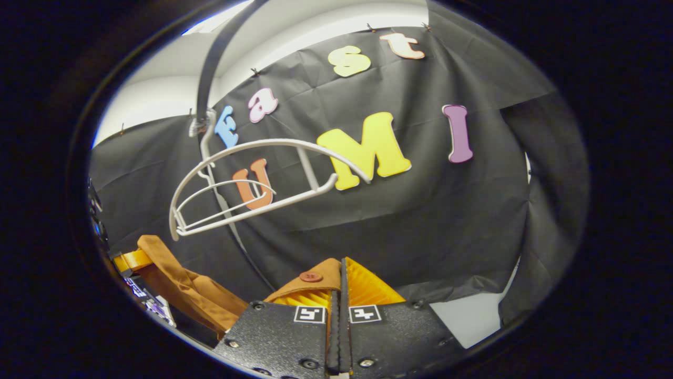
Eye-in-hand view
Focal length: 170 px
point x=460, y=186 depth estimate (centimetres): 60
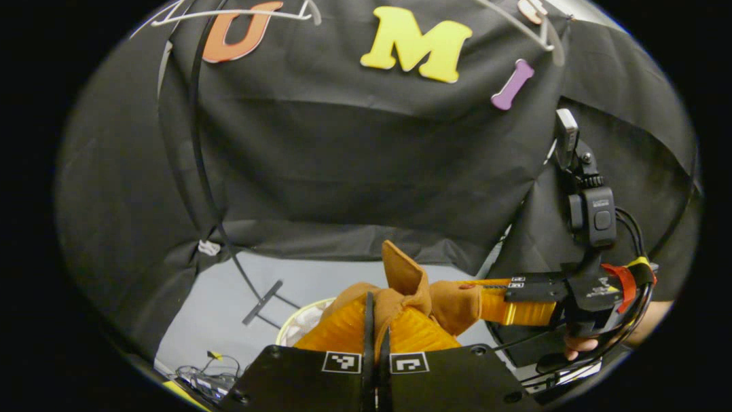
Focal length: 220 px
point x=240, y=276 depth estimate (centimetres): 91
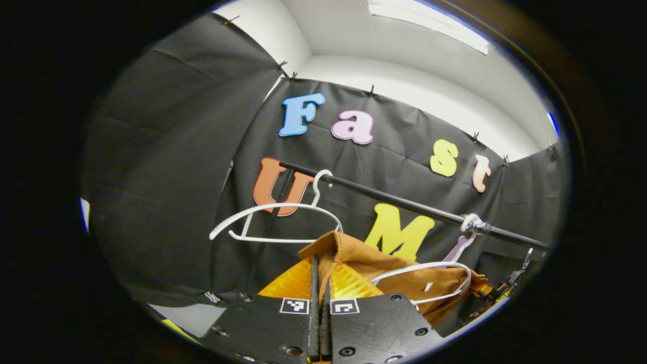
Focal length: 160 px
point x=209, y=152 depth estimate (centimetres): 64
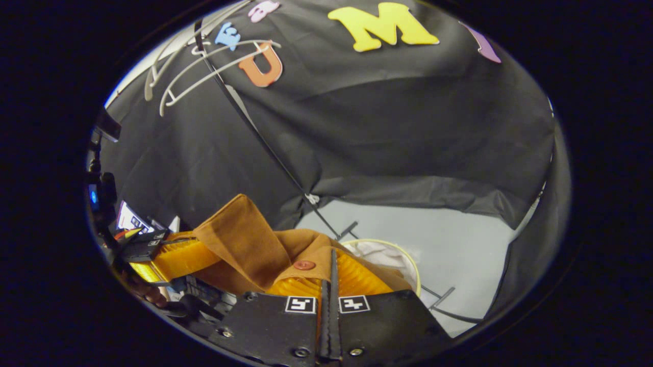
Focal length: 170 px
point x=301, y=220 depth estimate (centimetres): 132
